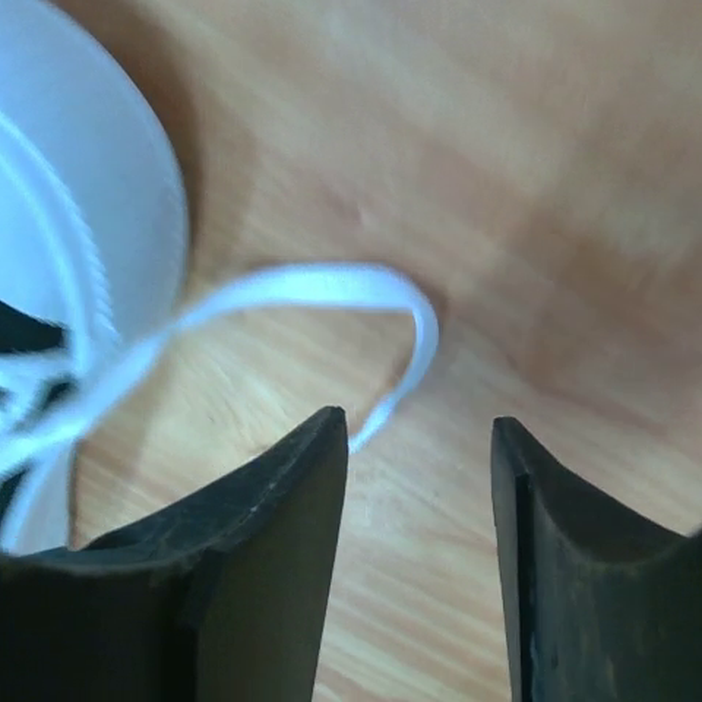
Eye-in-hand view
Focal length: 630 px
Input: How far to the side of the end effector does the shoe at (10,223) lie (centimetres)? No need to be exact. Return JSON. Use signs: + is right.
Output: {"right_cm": -7}
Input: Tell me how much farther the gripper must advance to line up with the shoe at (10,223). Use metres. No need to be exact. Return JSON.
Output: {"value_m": 0.01}
